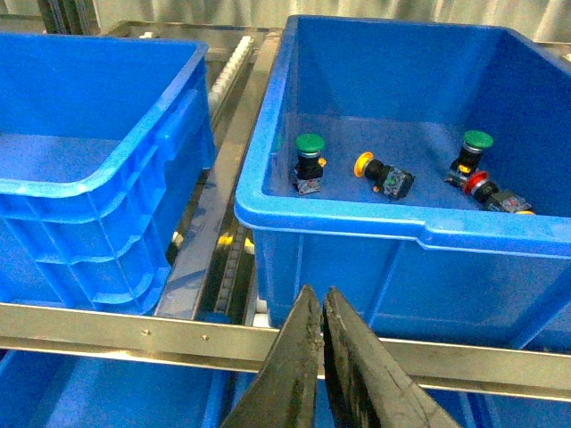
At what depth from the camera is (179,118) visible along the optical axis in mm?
355

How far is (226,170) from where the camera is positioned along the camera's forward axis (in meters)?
0.513

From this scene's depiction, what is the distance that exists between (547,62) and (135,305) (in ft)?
1.868

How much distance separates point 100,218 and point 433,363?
30.2 cm

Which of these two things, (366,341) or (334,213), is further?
(334,213)

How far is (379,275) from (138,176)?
0.209 meters

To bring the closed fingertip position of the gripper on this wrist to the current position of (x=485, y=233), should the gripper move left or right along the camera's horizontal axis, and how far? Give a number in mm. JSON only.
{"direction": "right", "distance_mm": 110}

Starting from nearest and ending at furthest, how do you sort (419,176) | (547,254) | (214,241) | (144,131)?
1. (547,254)
2. (144,131)
3. (214,241)
4. (419,176)

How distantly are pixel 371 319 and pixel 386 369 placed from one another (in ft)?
0.828

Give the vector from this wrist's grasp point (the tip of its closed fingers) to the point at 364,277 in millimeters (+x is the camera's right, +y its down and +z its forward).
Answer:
(51, 24, 170)

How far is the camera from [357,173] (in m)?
0.536

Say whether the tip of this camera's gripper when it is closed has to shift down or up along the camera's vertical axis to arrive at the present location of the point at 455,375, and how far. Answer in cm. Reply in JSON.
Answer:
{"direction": "down", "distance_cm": 12.5}

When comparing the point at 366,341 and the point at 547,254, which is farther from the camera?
the point at 547,254

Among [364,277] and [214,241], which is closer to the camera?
[364,277]

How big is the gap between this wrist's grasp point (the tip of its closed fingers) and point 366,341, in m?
0.028

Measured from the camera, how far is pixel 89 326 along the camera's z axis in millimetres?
314

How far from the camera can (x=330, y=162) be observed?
0.563m

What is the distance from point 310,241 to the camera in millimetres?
248

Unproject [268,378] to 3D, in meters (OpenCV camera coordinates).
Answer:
(-0.003, 0.029, 0.065)

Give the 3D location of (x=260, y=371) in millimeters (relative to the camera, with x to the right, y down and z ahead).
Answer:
(-5, 29, 67)

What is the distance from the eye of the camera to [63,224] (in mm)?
258

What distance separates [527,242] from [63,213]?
302 millimetres

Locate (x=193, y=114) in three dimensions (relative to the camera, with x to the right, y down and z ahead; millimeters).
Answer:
(-107, -120, 410)

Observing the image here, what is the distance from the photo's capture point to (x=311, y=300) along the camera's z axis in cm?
8.9

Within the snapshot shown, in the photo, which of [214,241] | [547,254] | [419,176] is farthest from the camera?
[419,176]

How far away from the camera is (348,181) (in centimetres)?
52.7

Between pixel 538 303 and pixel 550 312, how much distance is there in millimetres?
10
